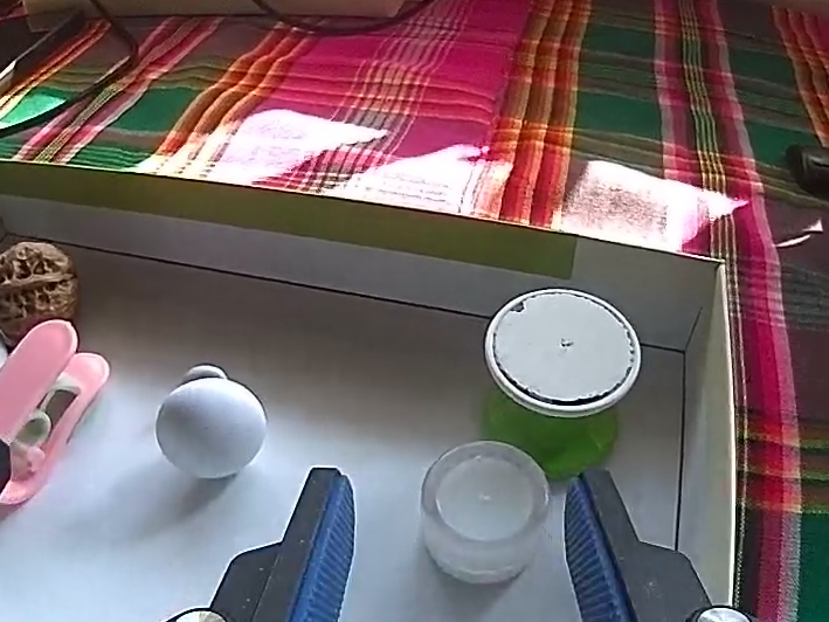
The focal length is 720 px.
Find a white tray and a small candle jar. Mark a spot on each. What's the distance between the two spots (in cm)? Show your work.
White tray: pixel (710, 462), depth ≈ 14.6 cm
Small candle jar: pixel (484, 509), depth ≈ 14.5 cm
Offset in the image plane ≈ 5.0 cm
Depth offset = 14.6 - 14.5 = 0.1 cm
Distance = √(offset in the image plane² + depth offset²) = √(5.0² + 0.1²) = 5.0 cm
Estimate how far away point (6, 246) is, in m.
0.225
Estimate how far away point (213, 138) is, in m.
0.269
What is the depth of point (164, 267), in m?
0.216
